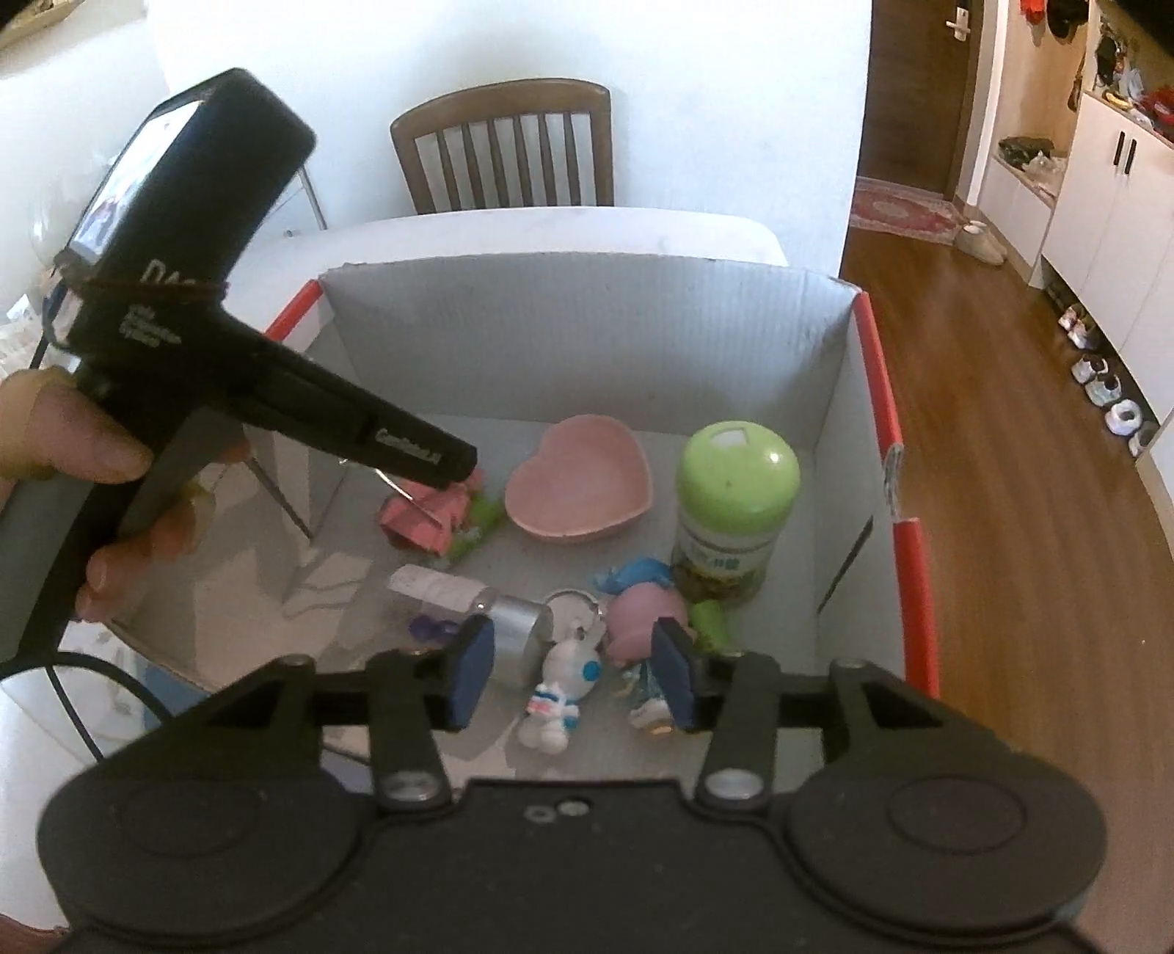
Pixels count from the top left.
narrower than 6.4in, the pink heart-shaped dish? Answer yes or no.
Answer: Yes.
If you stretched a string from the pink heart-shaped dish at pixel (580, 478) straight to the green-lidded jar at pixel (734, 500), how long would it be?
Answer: 4.0in.
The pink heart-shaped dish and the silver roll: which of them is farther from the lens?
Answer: The pink heart-shaped dish.
